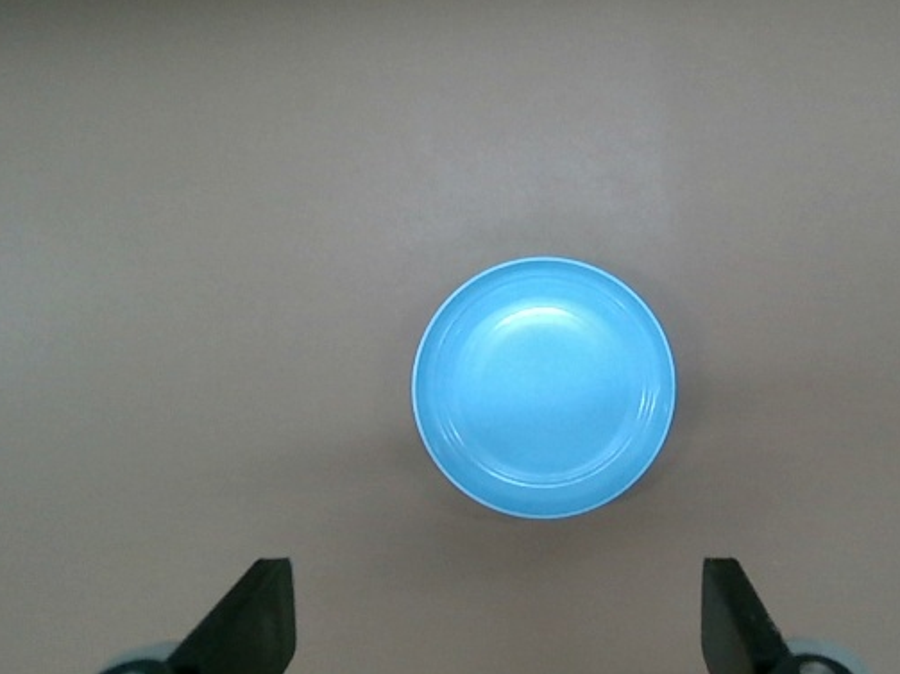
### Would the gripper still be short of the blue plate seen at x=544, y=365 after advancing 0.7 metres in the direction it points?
No.

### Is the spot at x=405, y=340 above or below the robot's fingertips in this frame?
Above.

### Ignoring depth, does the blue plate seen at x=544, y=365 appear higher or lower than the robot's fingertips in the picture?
Higher.

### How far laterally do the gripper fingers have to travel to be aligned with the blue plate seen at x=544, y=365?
Right: 0.01 metres.

